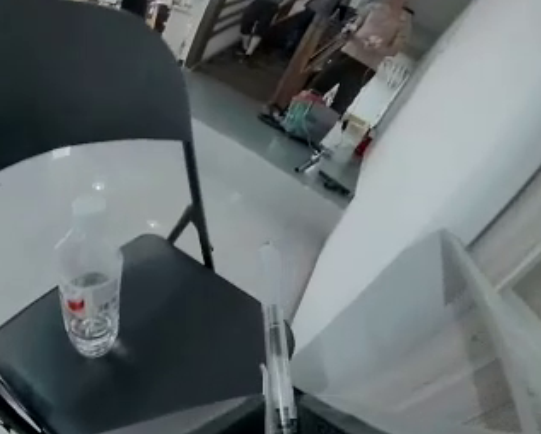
Operator: In this picture, how far from the camera is point (260, 342) in inches? Leave out the unit.
Robot: 16.4
Operator: How far back from the lens is point (159, 238) in inches? Leave out the unit.
Robot: 21.2
Operator: How far away does point (217, 240) sit from the point where this was shot in inches? Leave out the unit.
Robot: 51.8
Operator: Need depth of point (65, 318) from the camera. [inches] Leave out the unit.
Robot: 9.9
Operator: I'd like the distance from the camera to point (214, 166). [inches] Leave out the unit.
Robot: 69.9
